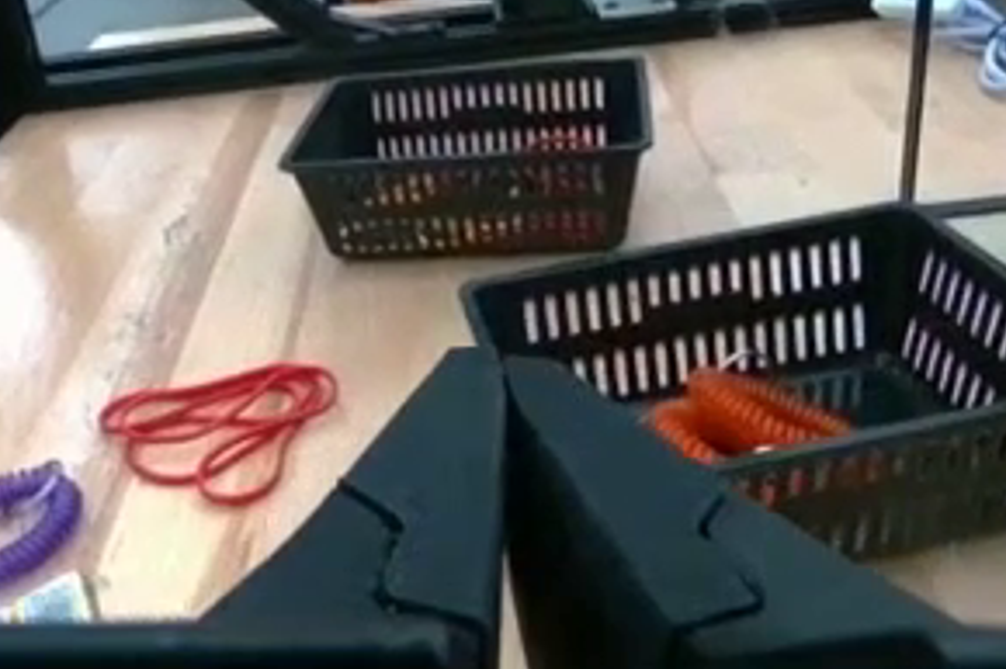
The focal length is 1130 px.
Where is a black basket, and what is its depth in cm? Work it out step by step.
Position in the image: (473, 161)
Endpoints: (297, 176), (643, 151)
Size in the image = sqrt((643 - 297)**2 + (176 - 151)**2) = 347 px
Real size ~ 14.4 cm
Depth = focal length * real size / size in the image = 1130 * 14.4 / 347 = 46.9 cm
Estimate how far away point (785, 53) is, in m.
0.672
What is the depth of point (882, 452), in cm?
26.9
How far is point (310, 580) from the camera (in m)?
0.062
